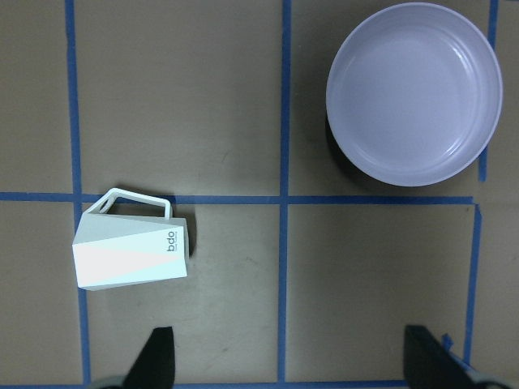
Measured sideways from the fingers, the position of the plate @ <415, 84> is 165 mm right.
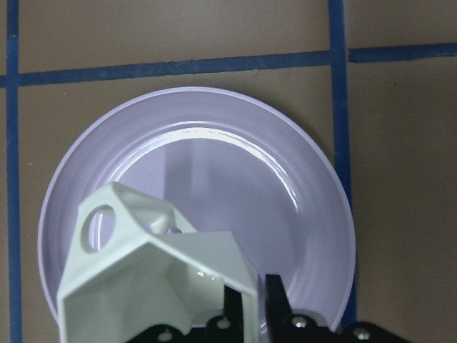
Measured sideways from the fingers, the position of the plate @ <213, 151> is 24 mm left.
